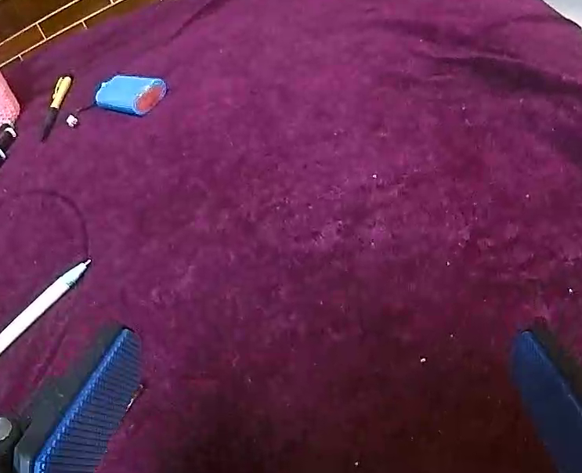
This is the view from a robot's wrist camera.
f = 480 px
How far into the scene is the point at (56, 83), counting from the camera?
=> Roughly 47.9 centimeters.
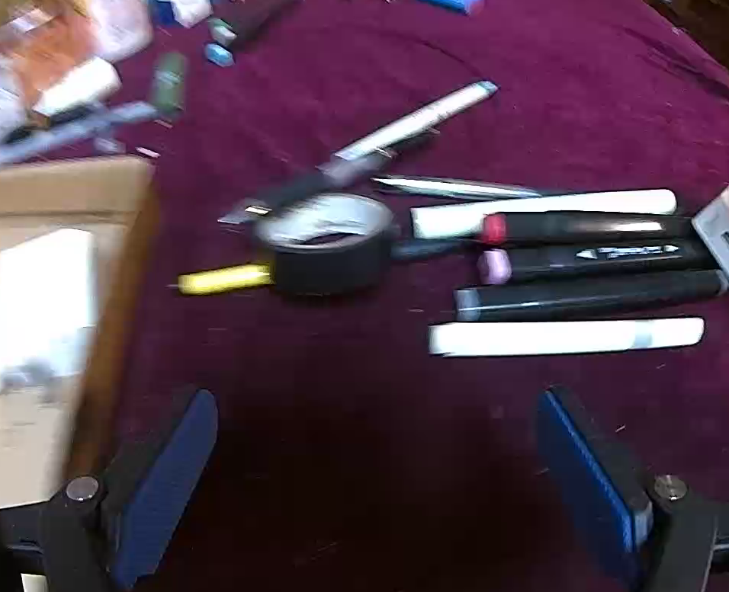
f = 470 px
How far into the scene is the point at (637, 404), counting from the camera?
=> Roughly 16.5 centimeters.
